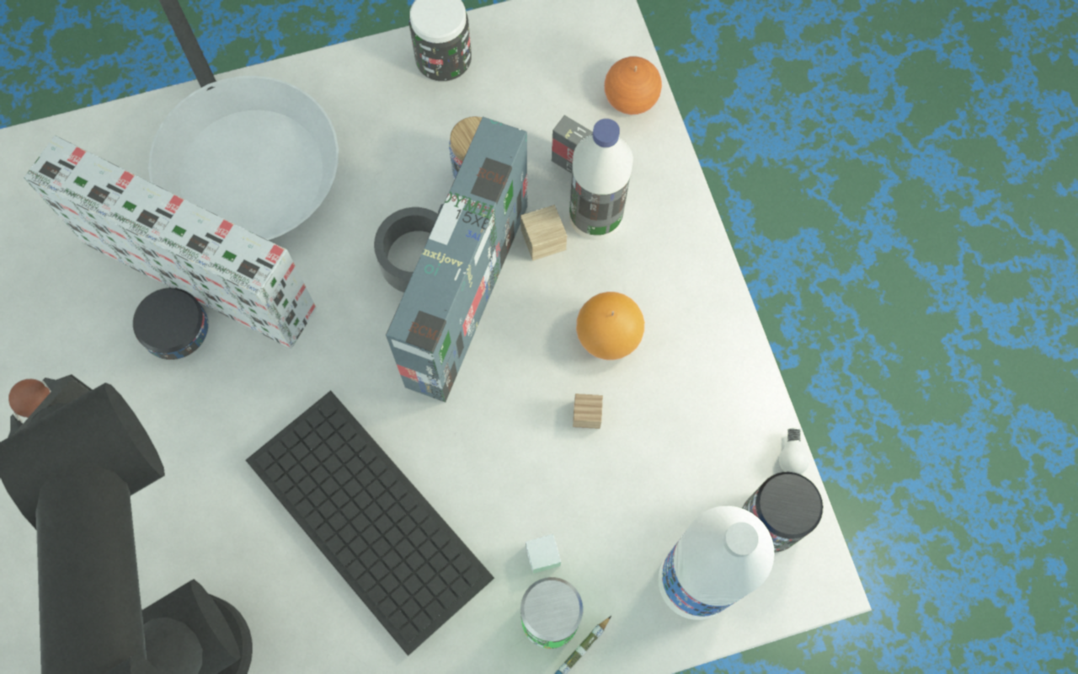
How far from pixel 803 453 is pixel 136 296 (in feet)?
2.77

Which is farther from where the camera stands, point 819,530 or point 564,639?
point 819,530

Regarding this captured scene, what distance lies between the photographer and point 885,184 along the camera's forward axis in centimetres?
223.0

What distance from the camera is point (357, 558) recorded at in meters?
1.33

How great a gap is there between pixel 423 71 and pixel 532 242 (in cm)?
30.0

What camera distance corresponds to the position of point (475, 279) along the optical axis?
130.9cm

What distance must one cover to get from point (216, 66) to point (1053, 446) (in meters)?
1.75

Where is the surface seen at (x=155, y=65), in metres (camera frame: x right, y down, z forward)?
(-0.769, -0.544, 2.308)

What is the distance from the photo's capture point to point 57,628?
0.88 meters

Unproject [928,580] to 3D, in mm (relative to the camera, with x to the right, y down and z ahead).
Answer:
(672, 419, 1985)

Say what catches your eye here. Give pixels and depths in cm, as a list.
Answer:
- box [174, 241]: 126.9 cm
- bottle [716, 563]: 107.5 cm

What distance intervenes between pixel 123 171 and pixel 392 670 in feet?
2.10

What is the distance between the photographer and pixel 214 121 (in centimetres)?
152.2

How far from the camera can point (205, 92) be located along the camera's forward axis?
1494mm

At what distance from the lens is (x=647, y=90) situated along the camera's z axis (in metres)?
1.48

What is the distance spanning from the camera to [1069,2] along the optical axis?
2367 millimetres

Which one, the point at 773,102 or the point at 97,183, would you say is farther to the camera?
the point at 773,102
